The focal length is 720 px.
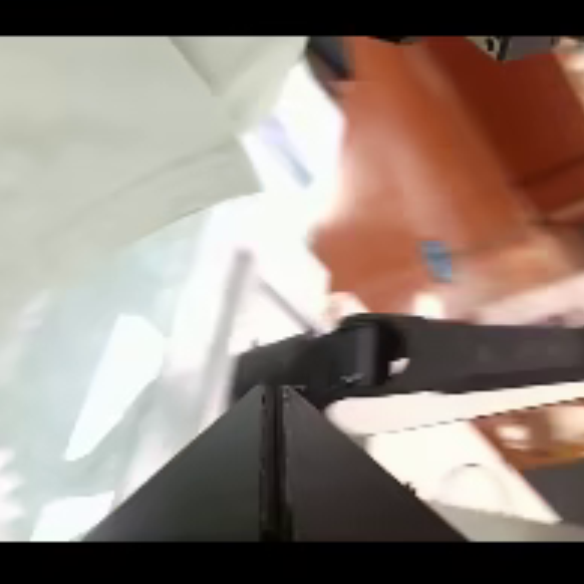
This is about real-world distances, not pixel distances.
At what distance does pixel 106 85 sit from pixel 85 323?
254 mm

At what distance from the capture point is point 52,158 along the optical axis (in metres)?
0.589

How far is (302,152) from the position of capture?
0.960 meters

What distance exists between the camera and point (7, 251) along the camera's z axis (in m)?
0.518

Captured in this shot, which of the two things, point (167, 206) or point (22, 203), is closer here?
point (22, 203)

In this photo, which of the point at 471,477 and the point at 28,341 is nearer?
the point at 28,341

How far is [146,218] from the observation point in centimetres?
65.9

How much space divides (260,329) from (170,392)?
5.83 inches

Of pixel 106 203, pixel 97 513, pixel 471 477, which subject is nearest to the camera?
pixel 97 513

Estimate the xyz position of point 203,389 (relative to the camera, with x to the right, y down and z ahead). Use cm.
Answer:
(-7.9, 8.7, 64.0)

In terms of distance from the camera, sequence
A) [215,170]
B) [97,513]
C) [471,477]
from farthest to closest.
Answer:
[471,477] → [215,170] → [97,513]

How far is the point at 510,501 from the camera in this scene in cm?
118.1

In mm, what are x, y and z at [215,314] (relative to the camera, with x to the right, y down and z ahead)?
(-73, 22, 692)

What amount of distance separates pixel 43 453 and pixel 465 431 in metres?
0.785

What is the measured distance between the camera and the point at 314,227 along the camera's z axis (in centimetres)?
92.2

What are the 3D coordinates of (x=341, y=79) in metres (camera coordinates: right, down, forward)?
(0.079, -0.337, 1.150)

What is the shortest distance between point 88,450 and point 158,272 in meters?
0.186

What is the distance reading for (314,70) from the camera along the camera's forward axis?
1075 millimetres

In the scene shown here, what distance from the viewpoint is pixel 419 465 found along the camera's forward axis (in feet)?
3.162

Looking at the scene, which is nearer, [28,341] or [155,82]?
[28,341]

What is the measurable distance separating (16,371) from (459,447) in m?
0.764

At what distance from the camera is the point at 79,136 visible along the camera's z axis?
626mm

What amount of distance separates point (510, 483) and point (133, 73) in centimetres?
89.3
